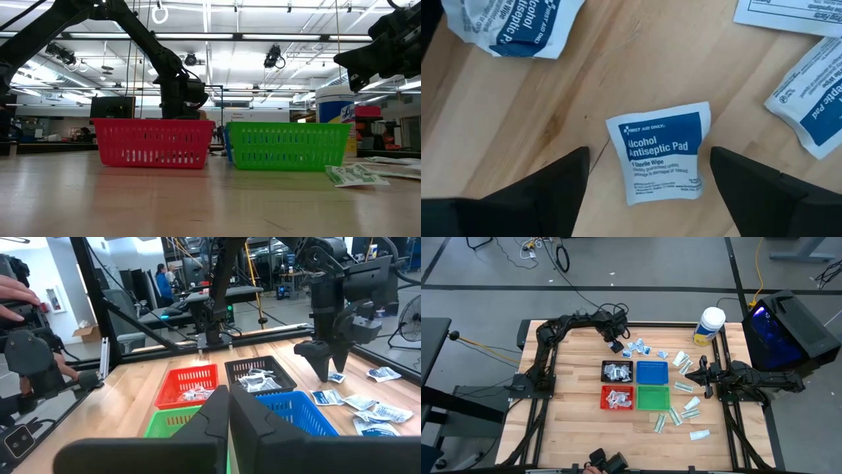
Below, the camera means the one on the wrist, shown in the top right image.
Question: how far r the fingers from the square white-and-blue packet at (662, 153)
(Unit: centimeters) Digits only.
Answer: 0.6

